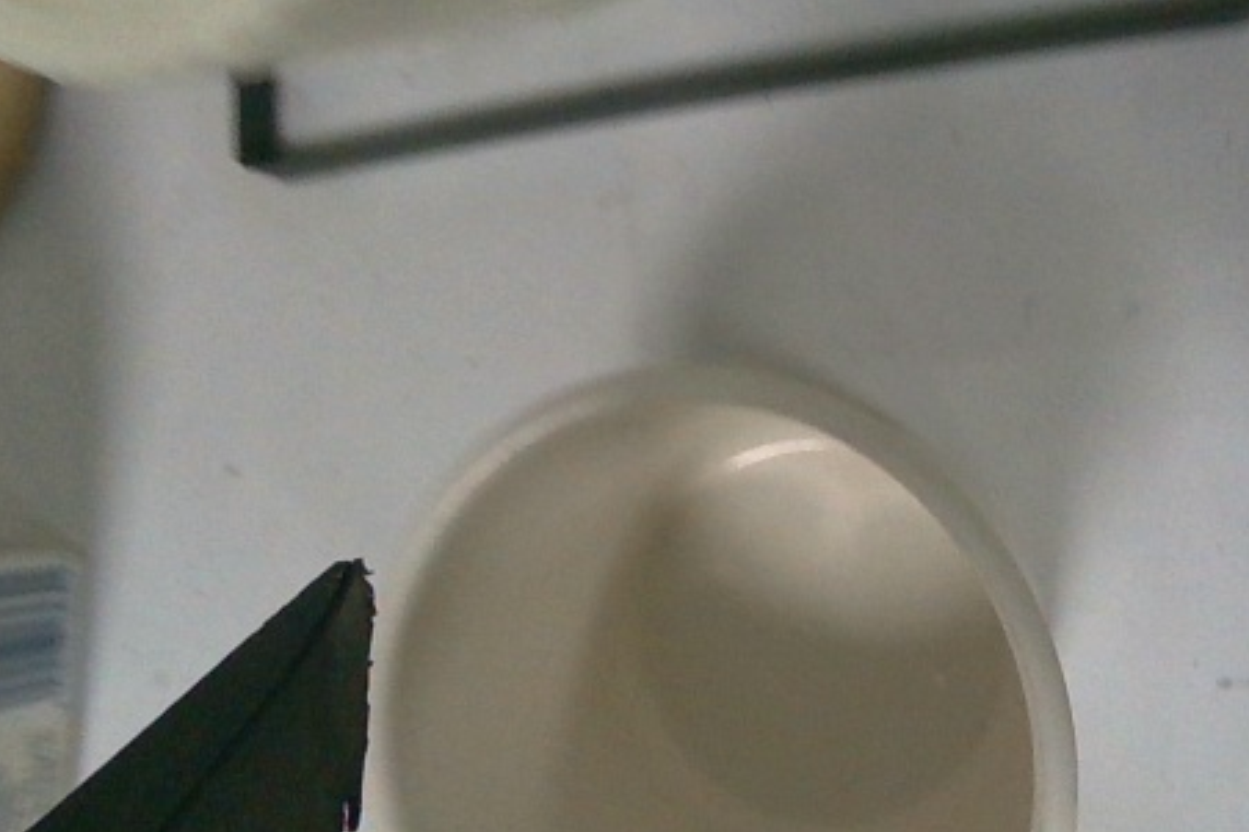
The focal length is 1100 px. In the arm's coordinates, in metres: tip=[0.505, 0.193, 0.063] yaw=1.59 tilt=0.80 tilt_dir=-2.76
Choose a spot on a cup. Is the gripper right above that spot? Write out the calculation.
Cup: pixel (728, 695)
Spot straight below the gripper: (937, 565)
Gap right in the image ≈ -0.040 m
Gap up in the image ≈ -0.025 m
Image right, in the arm's axes = (cos(yaw), sin(yaw)) = (cos(1.59), sin(1.59)) = (-0.019, 1.000)
Image up, in the arm's axes = (-sin(yaw), cos(yaw)) = (-1.000, -0.019)
Move = gap right * image right + gap up * image up = -0.040 * (-0.019, 1.000) + (-0.025) * (-1.000, -0.019) = (0.026, -0.040) m
Goal = tip + move = (0.505, 0.193) + (0.026, -0.040) = (0.531, 0.153) m
Length of the move = sqrt(0.026^2 + (-0.040)^2) = 0.048 m
Lined up (within 0.02 m)? 0.048 >= 0.02, so no
